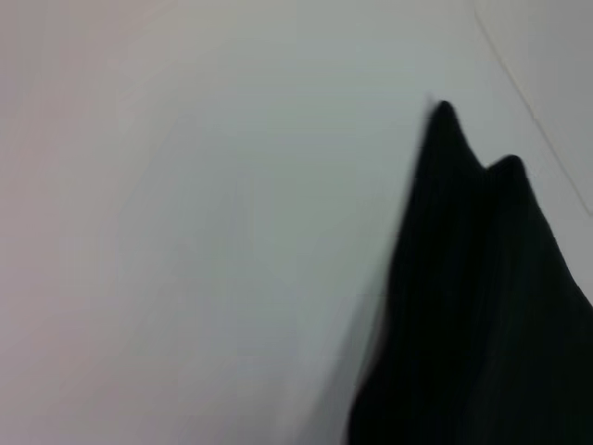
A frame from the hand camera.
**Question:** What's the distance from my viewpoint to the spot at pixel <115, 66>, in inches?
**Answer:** around 5.8 inches

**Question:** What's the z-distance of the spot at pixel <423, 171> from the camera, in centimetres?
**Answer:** around 26.2 centimetres

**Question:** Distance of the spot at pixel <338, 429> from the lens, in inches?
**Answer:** around 7.5 inches

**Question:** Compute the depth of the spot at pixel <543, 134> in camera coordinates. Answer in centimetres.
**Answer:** around 40.6 centimetres

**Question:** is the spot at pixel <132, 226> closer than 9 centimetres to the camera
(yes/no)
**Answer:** no

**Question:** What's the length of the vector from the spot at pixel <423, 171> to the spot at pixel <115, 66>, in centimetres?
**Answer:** around 15.7 centimetres

